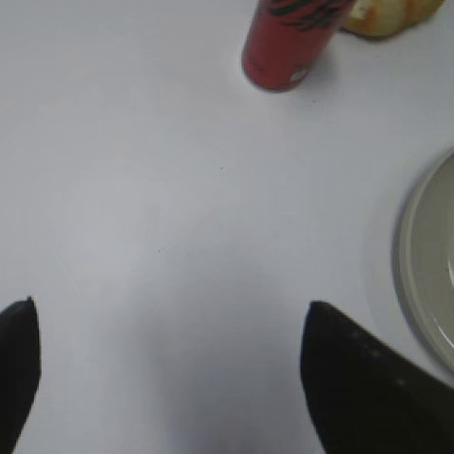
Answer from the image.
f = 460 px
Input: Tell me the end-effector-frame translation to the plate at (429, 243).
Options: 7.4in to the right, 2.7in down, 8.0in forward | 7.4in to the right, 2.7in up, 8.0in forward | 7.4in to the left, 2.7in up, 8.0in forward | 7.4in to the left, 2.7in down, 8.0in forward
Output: 7.4in to the right, 2.7in down, 8.0in forward
